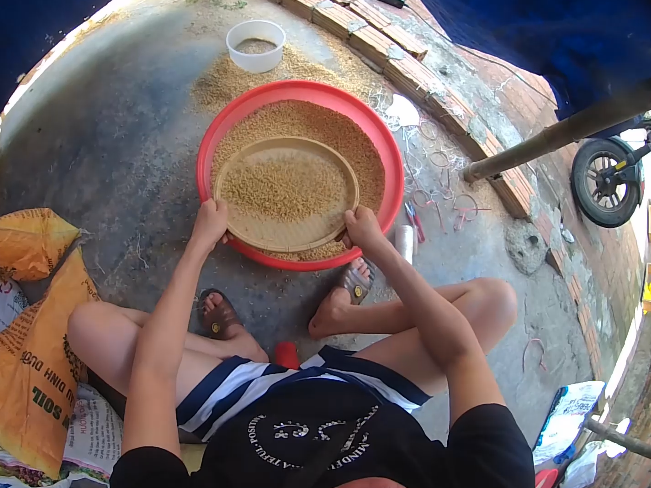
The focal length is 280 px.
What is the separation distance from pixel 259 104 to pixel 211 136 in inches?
6.35

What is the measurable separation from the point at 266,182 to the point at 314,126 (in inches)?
10.84

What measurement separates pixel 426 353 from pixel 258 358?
14.38 inches

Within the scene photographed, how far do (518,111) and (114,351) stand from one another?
150.3 centimetres

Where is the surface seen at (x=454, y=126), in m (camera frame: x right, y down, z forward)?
(0.428, -0.379, 0.792)

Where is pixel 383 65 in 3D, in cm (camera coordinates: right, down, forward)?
(21.0, -59.9, 79.3)

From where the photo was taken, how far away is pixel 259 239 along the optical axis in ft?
1.543

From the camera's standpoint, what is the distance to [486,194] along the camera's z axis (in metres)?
0.825

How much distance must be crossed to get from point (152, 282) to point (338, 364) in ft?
1.625

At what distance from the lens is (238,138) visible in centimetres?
62.0

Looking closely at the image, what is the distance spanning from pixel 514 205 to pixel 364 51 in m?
0.728

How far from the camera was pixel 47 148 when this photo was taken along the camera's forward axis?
590 millimetres

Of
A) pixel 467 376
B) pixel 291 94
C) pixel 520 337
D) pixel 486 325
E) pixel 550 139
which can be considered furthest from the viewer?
pixel 520 337

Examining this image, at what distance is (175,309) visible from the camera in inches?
13.77

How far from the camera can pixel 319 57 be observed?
0.799m

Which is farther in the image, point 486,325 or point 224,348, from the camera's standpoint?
point 224,348

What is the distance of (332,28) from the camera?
786mm

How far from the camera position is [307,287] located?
0.693 m

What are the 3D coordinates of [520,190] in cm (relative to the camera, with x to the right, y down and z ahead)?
(66.6, -17.8, 77.0)

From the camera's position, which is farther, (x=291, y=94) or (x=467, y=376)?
(x=291, y=94)

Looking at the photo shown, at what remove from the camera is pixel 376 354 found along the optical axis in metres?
0.461

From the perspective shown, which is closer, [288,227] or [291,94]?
[288,227]

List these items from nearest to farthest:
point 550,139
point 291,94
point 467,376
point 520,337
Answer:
point 467,376
point 550,139
point 291,94
point 520,337
